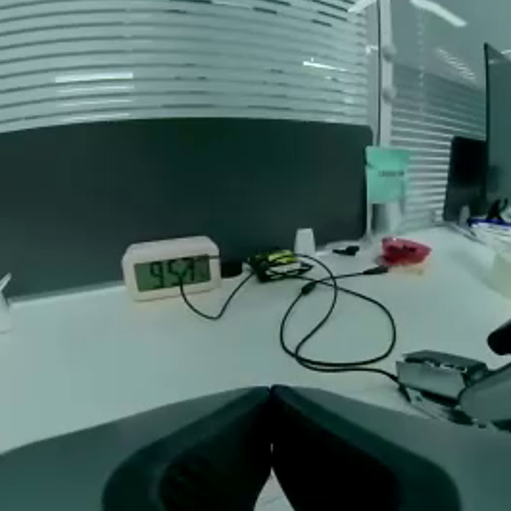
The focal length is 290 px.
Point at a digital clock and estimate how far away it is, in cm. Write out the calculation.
Location: (162, 267)
Opposite edges: (123, 274), (218, 262)
Apparent size = √((218 - 123)² + (274 - 262)²) = 96 px
Physical size ≈ 13.9 cm
Distance from the camera = focal length · physical size / apparent size = 290 · 13.9 / 96 = 42.0 cm
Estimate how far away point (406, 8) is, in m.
0.570
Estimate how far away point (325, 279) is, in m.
0.473
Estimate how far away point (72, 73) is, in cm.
35.6
